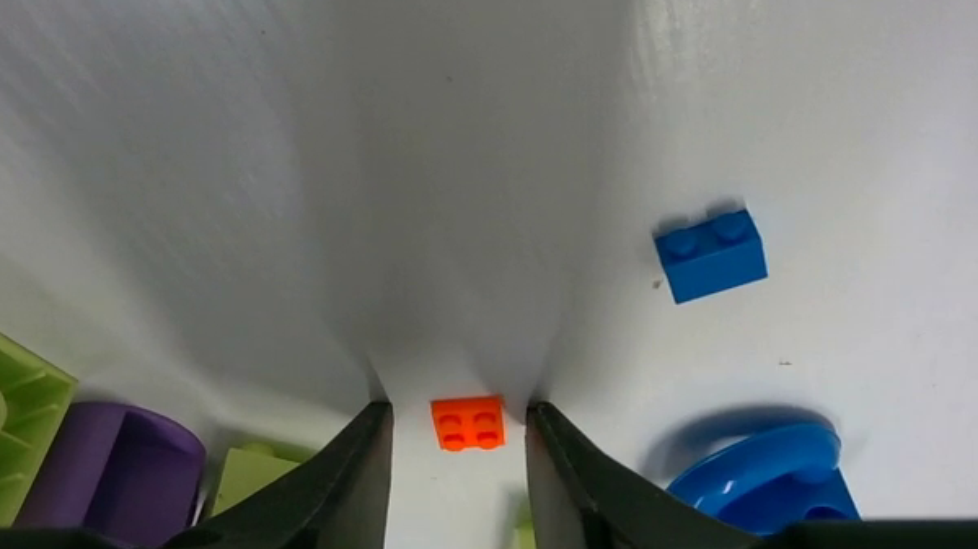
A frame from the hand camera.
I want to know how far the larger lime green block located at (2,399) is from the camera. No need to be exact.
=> approximately 124 mm
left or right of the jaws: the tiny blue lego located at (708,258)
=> right
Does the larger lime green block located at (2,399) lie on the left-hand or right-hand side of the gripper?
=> left
